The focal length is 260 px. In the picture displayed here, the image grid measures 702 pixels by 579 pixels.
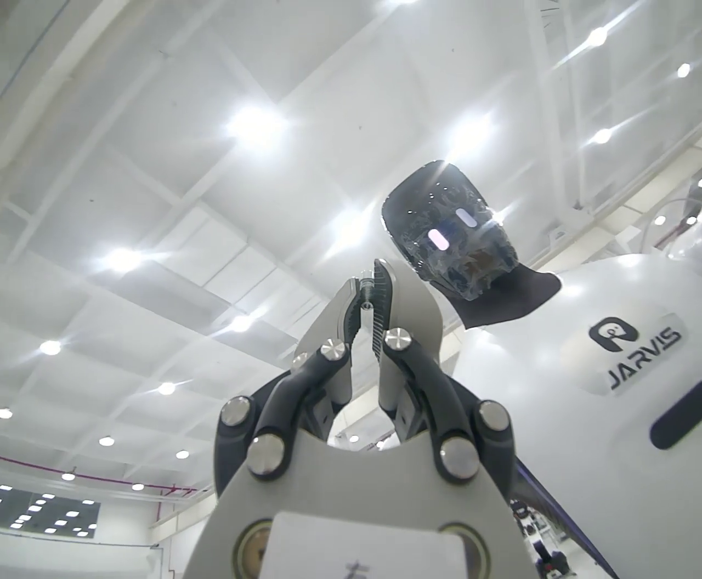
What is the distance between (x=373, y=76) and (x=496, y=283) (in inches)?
152.77

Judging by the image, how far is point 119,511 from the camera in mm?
5271

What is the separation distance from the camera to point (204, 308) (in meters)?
4.916

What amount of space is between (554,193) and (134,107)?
22.249 ft

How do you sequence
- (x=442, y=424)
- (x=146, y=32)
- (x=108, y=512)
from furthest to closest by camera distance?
(x=108, y=512), (x=146, y=32), (x=442, y=424)

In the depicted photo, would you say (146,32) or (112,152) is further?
(112,152)

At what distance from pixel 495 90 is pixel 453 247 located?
433.4 cm

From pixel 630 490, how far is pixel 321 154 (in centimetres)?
415.4

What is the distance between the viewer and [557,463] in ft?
0.701

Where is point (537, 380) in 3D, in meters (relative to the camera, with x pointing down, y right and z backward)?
(0.097, 0.170, -0.247)

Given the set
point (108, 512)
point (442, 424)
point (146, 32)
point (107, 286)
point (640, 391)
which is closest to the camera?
point (442, 424)

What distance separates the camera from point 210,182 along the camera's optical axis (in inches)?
151.09

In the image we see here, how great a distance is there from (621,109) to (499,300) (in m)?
5.682

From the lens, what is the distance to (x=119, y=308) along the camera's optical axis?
420.1 centimetres

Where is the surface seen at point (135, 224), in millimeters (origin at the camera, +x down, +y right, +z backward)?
(-857, -3549, -3913)

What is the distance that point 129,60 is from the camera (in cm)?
293.3

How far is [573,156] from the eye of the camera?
4.251 m

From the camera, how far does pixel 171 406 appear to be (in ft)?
17.906

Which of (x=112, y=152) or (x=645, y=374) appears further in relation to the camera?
(x=112, y=152)

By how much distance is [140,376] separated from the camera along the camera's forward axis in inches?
190.56

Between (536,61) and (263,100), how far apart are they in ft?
11.825

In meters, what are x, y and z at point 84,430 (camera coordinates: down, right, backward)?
(3.174, -5.782, -4.860)

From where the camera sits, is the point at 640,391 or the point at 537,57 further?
the point at 537,57
